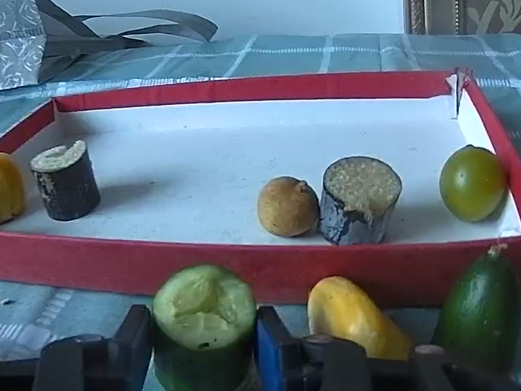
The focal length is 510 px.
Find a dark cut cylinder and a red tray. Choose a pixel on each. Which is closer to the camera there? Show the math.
Dark cut cylinder: pixel (66, 181), depth ≈ 27.5 cm
Red tray: pixel (98, 261), depth ≈ 21.3 cm
Depths: 21.3 < 27.5
Answer: red tray
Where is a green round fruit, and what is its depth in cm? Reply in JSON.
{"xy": [472, 183], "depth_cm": 21.0}
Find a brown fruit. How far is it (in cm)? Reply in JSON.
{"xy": [288, 207], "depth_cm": 22.9}
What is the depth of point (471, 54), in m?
0.46
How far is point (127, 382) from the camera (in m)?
0.09
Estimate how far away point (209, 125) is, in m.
0.36
